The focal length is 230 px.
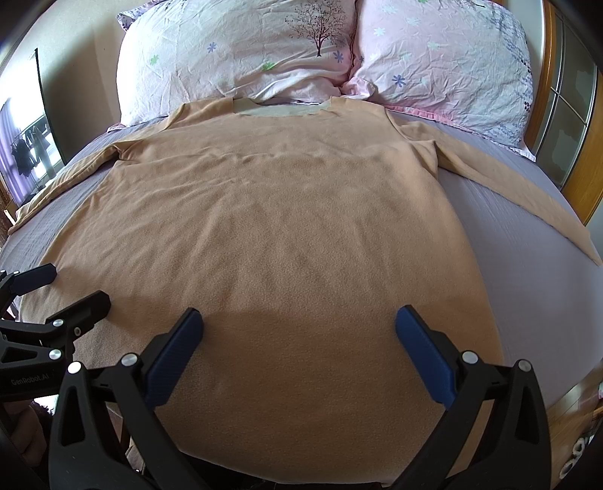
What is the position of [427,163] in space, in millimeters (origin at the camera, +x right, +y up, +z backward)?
(128, 84, -197)

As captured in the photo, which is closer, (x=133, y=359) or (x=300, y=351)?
(x=133, y=359)

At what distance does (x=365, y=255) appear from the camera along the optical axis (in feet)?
0.46

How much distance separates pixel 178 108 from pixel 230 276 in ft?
1.27

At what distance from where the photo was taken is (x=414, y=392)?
0.283 feet

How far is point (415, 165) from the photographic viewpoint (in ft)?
0.63

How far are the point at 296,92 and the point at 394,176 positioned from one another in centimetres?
27.0

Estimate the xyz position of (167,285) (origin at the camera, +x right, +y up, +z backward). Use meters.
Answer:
(-0.082, -0.024, -0.125)

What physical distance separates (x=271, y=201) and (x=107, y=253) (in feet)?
0.47

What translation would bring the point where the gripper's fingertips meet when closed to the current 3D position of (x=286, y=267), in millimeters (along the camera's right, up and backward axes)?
(-9, 24, -6)

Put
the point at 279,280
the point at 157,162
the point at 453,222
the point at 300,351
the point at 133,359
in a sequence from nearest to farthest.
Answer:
the point at 133,359, the point at 300,351, the point at 279,280, the point at 453,222, the point at 157,162

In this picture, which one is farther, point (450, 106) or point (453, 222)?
point (450, 106)

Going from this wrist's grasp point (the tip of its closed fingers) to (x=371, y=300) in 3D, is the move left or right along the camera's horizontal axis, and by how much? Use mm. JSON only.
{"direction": "right", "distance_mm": 37}

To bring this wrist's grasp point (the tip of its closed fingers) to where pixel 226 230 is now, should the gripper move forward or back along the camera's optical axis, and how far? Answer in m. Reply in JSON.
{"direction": "forward", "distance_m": 0.024}

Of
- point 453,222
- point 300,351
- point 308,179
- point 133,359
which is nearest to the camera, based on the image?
point 133,359

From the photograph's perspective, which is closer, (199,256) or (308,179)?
(199,256)

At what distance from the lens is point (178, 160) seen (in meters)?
0.22

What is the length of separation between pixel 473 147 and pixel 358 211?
0.963 feet

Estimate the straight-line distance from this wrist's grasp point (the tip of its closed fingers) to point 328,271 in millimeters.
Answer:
27

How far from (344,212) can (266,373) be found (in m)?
0.12

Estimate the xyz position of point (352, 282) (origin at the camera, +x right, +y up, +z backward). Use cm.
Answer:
(3.0, -2.1, -12.8)

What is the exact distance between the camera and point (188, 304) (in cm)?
11.8

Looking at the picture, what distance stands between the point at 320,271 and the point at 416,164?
0.485 ft

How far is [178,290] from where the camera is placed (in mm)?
123

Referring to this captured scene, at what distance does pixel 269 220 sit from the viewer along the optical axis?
0.524ft

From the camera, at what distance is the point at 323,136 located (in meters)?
0.25

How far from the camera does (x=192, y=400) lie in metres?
0.08
